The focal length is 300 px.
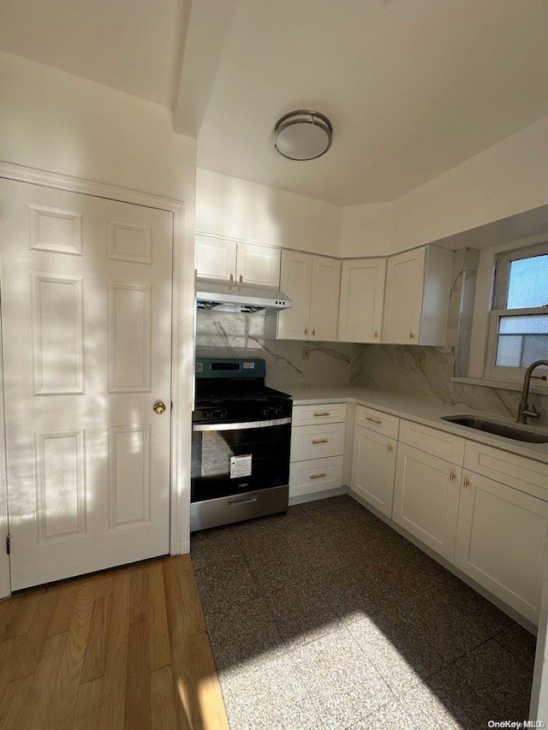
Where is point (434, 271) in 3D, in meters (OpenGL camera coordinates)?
(1.23, 0.71, -2.29)

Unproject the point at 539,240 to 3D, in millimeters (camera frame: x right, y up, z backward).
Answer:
(1735, 818, -1957)

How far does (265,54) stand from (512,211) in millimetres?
1501

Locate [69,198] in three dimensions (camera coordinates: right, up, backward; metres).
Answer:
(-0.99, 0.81, -1.45)

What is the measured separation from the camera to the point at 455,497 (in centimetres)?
172

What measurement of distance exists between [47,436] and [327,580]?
168 centimetres

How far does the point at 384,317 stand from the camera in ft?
8.45

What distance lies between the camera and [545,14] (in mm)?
1074

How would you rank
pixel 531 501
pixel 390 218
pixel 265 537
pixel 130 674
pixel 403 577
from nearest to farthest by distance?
pixel 130 674, pixel 531 501, pixel 403 577, pixel 265 537, pixel 390 218

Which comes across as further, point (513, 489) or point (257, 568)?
point (257, 568)

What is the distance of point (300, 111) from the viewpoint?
5.23 ft

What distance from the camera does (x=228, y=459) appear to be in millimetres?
2039

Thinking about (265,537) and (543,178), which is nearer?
(543,178)

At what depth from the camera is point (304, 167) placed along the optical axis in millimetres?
2070

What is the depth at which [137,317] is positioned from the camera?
5.30 ft

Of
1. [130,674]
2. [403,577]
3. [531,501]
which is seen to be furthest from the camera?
[403,577]

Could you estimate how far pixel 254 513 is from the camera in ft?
7.11

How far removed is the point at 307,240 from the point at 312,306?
552mm

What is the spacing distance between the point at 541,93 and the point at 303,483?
2651 millimetres

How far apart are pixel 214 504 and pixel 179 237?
5.56 ft

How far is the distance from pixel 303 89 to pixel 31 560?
2693 millimetres

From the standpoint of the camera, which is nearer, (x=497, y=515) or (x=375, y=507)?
(x=497, y=515)

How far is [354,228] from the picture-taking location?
264 centimetres
